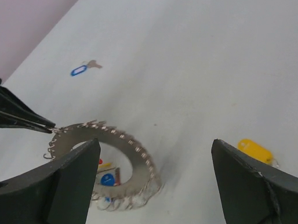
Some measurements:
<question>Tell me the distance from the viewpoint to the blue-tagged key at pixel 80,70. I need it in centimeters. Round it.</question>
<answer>~57 cm</answer>
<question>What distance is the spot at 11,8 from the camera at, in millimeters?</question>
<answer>~720 mm</answer>
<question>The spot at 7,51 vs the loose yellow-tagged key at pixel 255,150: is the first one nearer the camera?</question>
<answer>no</answer>
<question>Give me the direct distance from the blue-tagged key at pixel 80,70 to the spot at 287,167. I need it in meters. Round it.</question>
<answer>~0.49 m</answer>
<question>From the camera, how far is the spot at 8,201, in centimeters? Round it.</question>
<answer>~6 cm</answer>
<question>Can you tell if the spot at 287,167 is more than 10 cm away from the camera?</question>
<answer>yes</answer>
